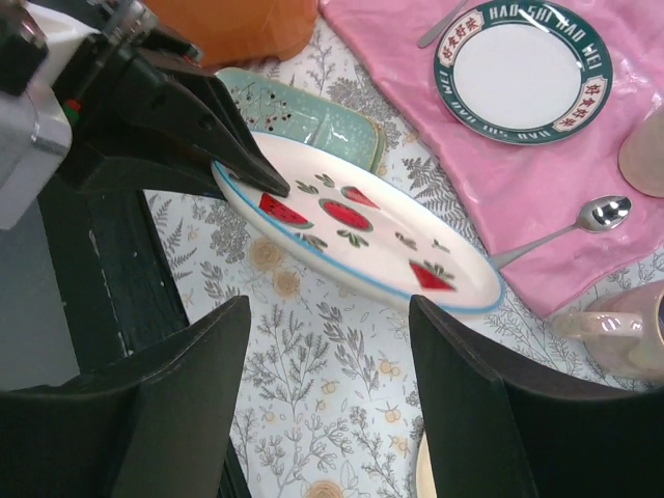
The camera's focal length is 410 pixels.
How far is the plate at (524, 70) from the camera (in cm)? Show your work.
Real size: about 19.7 cm
Edges: (435, 72), (611, 72)
Apparent size = 611 - 435 = 176 px
Distance from the camera = focal length * real size / apparent size = 410 * 19.7 / 176 = 45.9 cm
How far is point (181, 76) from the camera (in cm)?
18.1
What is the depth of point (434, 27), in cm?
51.5
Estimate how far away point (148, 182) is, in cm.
19.2
